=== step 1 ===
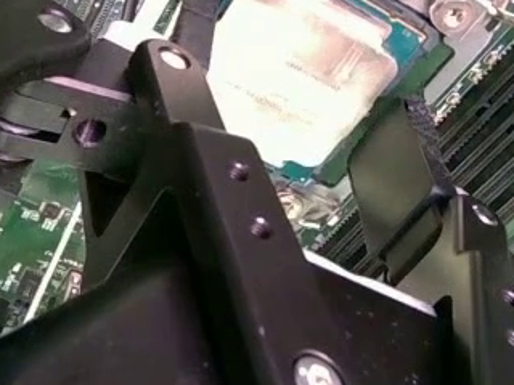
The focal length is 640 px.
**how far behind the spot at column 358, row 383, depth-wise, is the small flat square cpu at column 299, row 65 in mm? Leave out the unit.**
81

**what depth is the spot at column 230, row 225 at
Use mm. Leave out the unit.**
75

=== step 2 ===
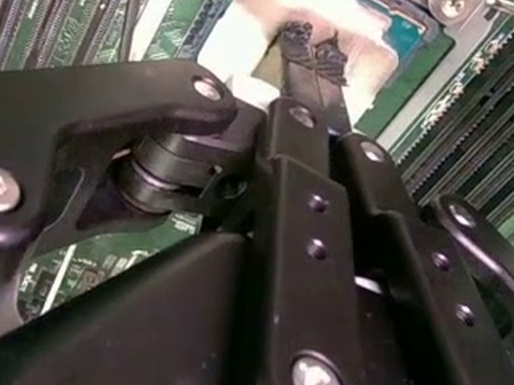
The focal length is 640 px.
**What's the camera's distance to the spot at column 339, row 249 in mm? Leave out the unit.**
86

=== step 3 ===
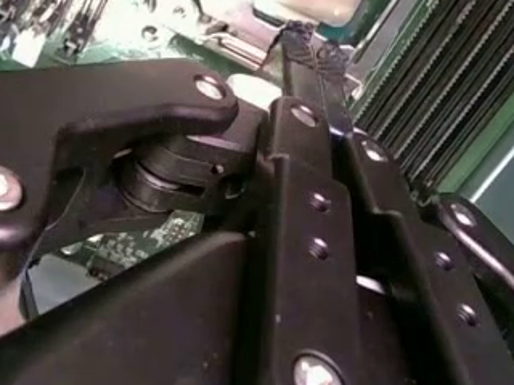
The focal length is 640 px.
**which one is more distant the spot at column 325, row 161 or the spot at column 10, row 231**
spot at column 325, row 161

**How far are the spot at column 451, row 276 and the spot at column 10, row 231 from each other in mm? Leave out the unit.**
60

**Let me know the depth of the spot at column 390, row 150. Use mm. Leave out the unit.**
213

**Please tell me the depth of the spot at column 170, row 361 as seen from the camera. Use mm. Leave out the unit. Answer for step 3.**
68

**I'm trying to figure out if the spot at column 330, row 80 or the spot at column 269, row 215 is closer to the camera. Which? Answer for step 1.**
spot at column 269, row 215

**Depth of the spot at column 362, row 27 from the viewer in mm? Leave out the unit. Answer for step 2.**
145

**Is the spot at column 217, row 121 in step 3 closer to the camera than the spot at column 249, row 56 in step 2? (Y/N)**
Y.

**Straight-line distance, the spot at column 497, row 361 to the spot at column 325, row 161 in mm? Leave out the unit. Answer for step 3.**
43

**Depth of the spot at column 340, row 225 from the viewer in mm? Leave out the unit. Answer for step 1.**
193

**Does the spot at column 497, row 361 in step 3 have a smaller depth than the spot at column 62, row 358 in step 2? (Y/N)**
N.

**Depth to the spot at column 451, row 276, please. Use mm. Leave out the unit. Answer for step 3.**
94

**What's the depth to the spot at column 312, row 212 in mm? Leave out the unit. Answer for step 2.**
90

